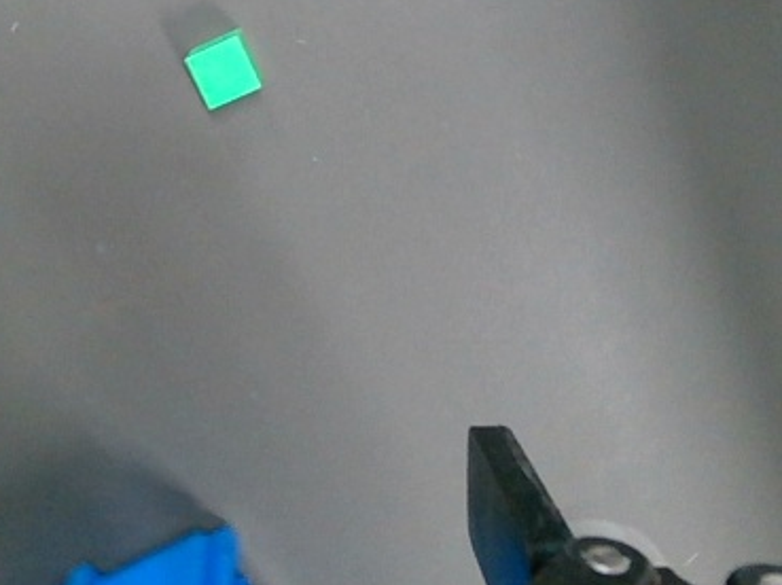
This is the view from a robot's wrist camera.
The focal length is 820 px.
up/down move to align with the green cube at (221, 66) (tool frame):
97 mm up
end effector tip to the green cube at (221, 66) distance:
368 mm
